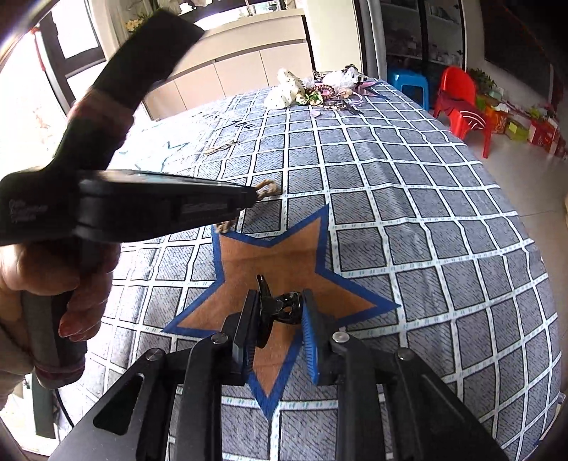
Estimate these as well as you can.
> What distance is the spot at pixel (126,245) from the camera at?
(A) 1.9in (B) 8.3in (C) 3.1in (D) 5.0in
(B) 8.3in
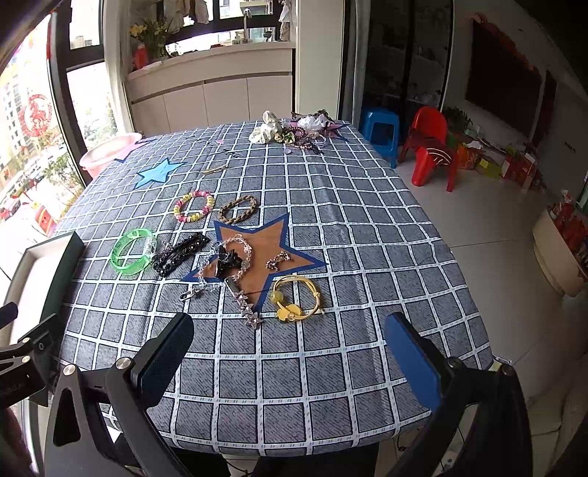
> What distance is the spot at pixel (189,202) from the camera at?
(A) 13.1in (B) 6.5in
(A) 13.1in
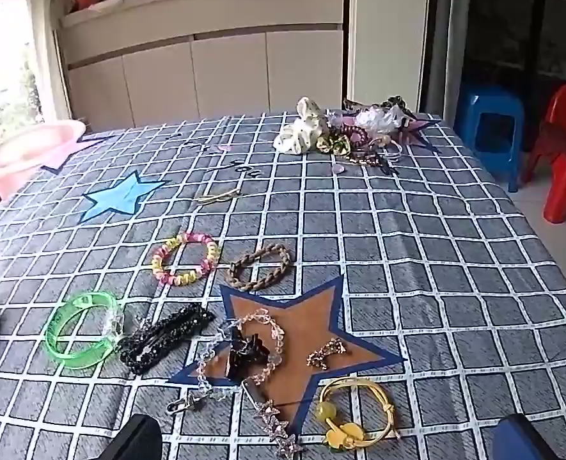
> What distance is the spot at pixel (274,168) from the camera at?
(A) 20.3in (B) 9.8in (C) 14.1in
(A) 20.3in
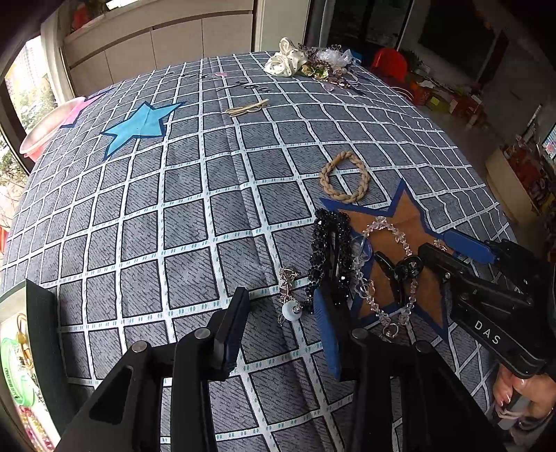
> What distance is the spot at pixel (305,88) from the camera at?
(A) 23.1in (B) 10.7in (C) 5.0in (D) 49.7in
(B) 10.7in
